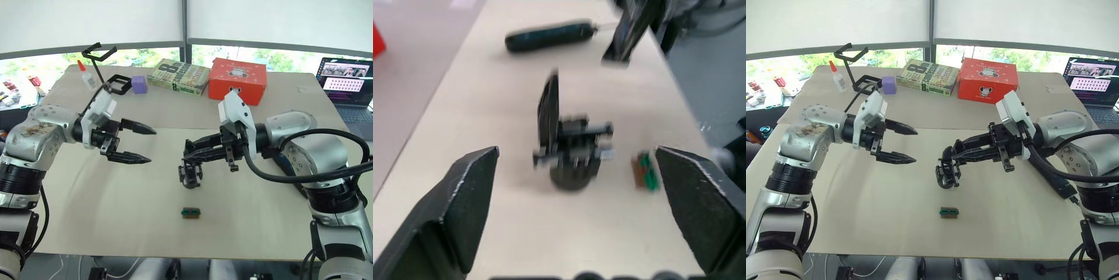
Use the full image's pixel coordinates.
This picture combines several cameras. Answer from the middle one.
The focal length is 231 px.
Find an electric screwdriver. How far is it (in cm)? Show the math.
Pixel: (548, 36)
Edges: (549, 26), (553, 46)
Apparent span = sqrt((553 - 549)**2 + (46 - 26)**2) = 20 px
Physical span ~ 3.6 cm
Depth = focal length * physical span / apparent span = 231 * 3.6 / 20 = 41.6 cm
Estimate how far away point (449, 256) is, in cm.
6.2
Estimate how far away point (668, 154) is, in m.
0.091
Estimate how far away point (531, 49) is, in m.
0.415
